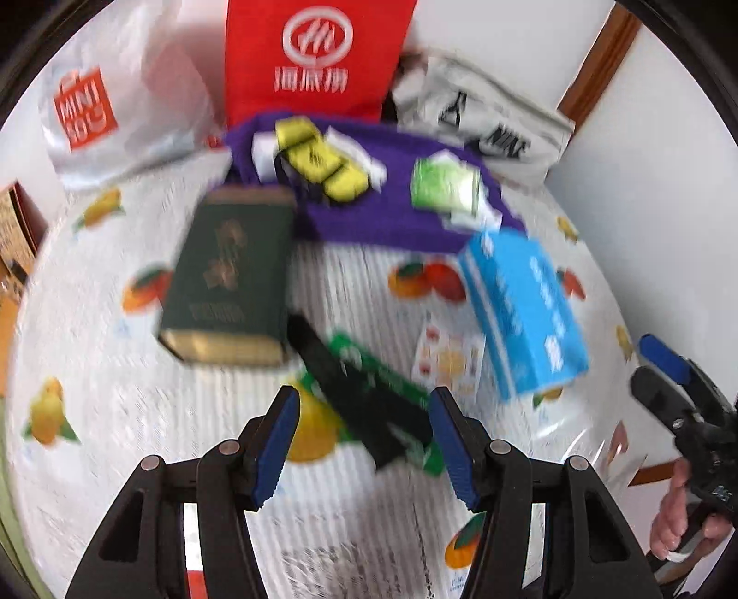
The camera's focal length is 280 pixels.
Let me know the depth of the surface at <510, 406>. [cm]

Maybe 22.6 centimetres.

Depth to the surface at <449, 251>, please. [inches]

11.0 inches or so.

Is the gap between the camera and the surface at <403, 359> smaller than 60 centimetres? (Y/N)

Y

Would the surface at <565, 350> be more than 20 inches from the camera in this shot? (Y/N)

N

